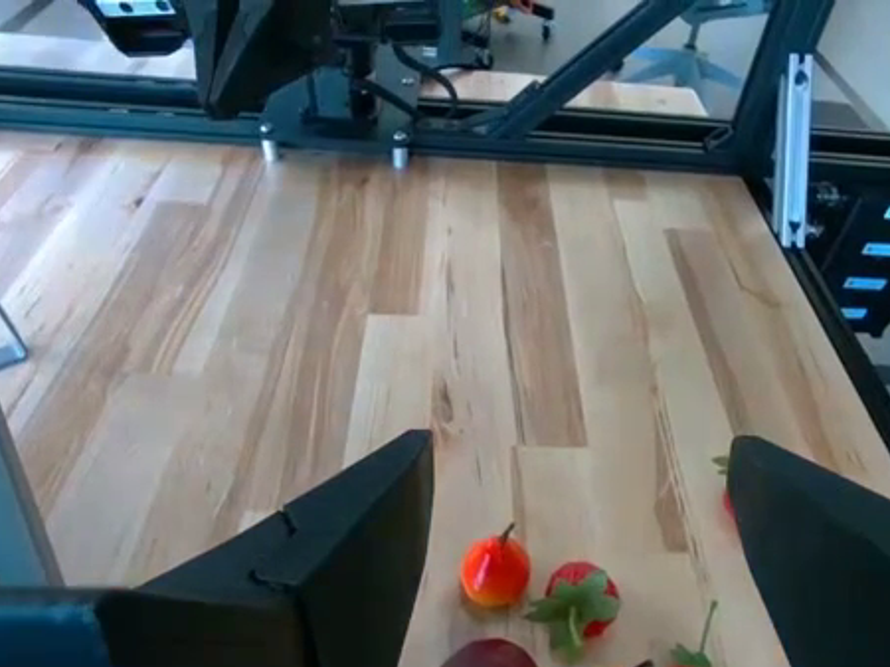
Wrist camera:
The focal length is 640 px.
the fruit at (491, 572) offset from gripper (L/R) (cm; use signs: + is left): 2.5
fingertip plane to the fruit at (491, 572) (cm): 14.0
